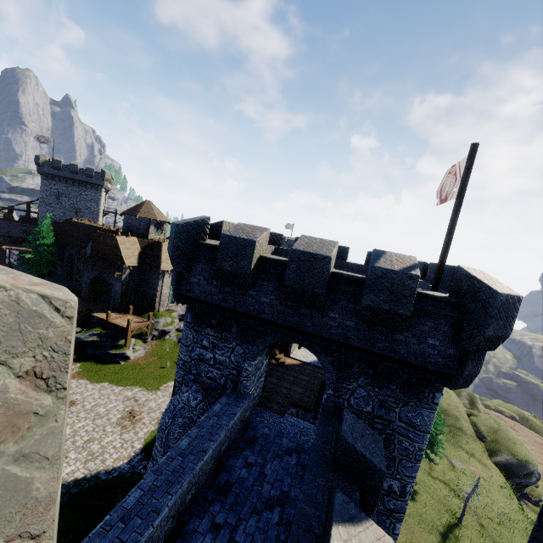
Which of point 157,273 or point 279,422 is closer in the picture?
point 279,422

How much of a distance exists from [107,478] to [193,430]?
14630 millimetres

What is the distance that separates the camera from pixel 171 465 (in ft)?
23.1

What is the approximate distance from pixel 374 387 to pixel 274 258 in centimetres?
555

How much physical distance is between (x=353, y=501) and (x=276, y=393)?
7.73 meters

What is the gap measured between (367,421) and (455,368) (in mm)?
3386

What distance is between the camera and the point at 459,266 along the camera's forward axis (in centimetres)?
800

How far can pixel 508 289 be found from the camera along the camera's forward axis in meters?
7.67

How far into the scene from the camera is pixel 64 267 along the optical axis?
130 ft

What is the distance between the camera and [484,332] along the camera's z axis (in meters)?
7.27

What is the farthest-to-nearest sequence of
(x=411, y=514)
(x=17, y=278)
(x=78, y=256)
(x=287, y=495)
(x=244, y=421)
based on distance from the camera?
(x=78, y=256), (x=411, y=514), (x=244, y=421), (x=287, y=495), (x=17, y=278)

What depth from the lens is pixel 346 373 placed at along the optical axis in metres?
9.27

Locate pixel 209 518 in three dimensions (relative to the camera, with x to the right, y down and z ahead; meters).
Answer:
(-1.59, 6.30, 6.91)

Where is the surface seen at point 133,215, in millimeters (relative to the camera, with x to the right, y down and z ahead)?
(-18043, -7273, 35531)

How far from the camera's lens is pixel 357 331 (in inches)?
345

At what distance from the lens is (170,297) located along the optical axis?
1487 inches

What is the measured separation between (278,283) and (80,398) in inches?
947

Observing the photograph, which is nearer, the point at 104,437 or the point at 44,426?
the point at 44,426

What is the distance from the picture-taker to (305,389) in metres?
14.8

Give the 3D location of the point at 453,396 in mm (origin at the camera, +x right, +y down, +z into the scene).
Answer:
(30332, 20857, 45250)

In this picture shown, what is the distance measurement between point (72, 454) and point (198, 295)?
17247 mm

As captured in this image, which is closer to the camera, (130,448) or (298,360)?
(298,360)

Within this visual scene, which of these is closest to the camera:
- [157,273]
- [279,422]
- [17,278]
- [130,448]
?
[17,278]
